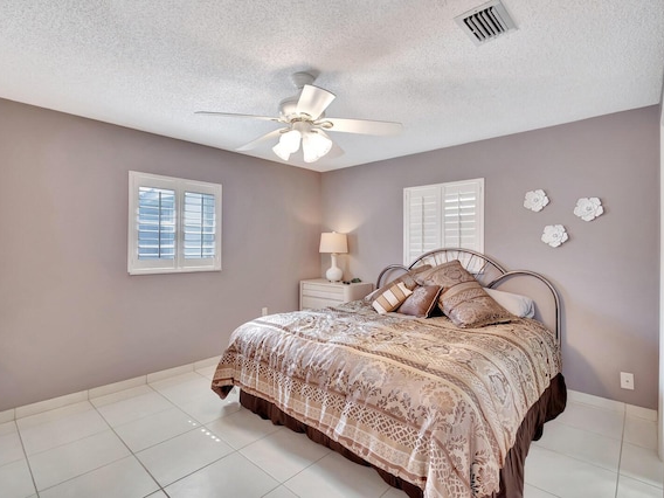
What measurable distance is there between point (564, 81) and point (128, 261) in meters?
3.96

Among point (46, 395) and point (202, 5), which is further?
point (46, 395)

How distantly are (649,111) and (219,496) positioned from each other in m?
4.12

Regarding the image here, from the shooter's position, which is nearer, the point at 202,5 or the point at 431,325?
the point at 202,5

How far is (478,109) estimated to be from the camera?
283 cm

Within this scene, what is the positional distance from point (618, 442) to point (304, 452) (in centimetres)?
221

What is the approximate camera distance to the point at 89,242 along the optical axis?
3.19 metres

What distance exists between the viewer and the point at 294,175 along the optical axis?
4.90 metres

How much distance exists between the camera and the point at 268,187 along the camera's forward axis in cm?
457

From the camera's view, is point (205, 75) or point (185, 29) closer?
point (185, 29)

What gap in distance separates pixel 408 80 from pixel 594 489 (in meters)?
2.73

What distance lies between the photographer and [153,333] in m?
3.58

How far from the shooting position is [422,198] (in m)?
4.06

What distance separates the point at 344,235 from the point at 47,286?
3.17 m

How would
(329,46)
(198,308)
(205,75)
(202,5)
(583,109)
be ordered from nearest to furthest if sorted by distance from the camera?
(202,5), (329,46), (205,75), (583,109), (198,308)

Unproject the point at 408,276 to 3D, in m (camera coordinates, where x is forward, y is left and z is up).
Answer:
(3.71, -0.83, -0.30)

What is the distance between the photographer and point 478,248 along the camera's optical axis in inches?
142

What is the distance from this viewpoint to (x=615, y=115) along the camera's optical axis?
2.85 metres

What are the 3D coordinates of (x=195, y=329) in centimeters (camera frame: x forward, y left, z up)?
(389, 152, -90)

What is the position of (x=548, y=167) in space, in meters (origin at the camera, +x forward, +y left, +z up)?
(3.18, -2.04, 0.76)

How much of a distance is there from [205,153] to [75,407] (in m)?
2.75

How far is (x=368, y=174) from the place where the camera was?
466 centimetres

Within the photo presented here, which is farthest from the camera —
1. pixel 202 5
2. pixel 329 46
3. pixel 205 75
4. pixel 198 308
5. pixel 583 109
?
pixel 198 308
